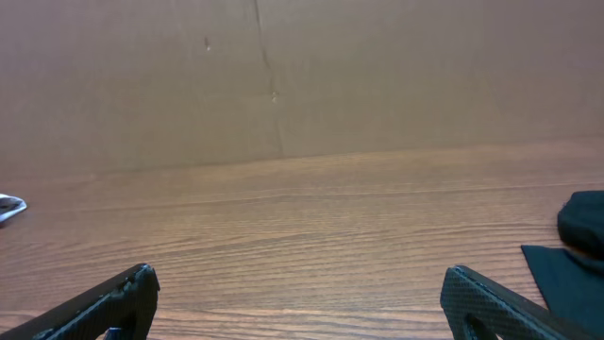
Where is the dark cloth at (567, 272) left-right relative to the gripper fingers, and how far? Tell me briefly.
Estimate: 264 millimeters to the right.
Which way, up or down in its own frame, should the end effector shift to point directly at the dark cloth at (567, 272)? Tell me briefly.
Go down.
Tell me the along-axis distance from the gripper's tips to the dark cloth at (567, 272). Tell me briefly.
160 millimeters along the approach axis.
